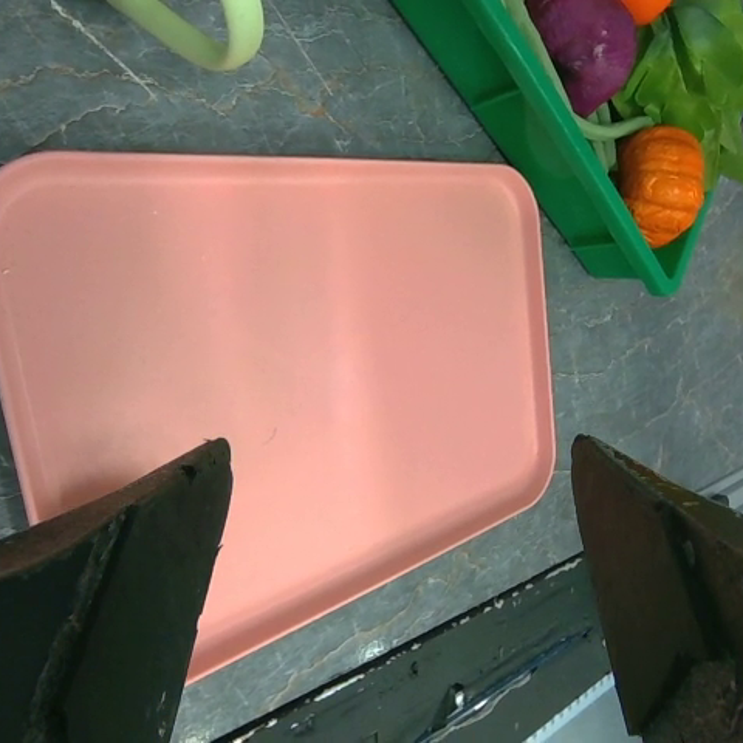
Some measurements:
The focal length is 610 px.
The horizontal offset in the image from the tool tip to the pink tray at pixel [338, 316] is 3 cm left.
Lining my fingers up with the green basket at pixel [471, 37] takes a sideways move of 4 cm right.
Measured along the approach axis, the fingertips are short of the green basket by 25 cm.
Depth-wise, along the approach, the pink tray at pixel [338, 316] lies in front of the fingers by 14 cm.
